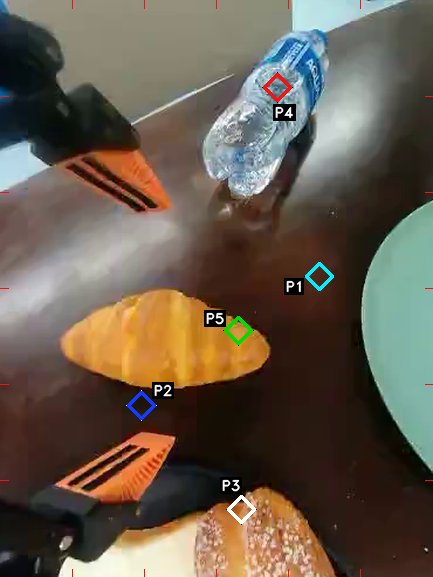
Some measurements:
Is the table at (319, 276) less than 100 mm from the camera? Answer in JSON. {"estimate": false}
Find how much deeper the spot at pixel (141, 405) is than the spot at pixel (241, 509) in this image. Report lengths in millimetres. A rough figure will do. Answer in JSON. {"estimate_mm": 68}
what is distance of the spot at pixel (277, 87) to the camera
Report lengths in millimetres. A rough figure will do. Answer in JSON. {"estimate_mm": 246}
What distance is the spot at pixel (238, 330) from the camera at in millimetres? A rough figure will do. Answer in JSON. {"estimate_mm": 176}
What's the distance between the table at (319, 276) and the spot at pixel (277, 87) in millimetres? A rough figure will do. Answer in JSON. {"estimate_mm": 159}
